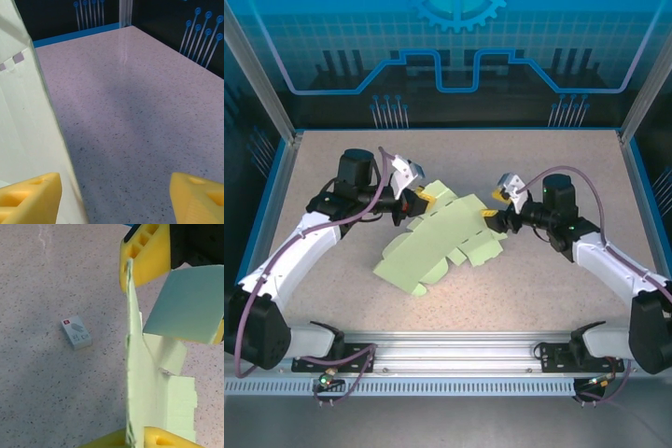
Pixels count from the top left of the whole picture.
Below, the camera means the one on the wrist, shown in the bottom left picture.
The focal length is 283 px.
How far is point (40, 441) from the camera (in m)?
0.336
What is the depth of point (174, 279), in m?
0.137
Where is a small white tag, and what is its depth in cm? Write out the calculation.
Pixel: (76, 332)
Edges: (67, 337), (85, 328)
Size in pixels = √((85 - 67)² + (337 - 328)²) = 20 px
Physical size ≈ 3.1 cm
Distance = focal length × physical size / size in pixels = 283 × 3.1 / 20 = 43.9 cm
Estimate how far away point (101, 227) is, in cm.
68.1
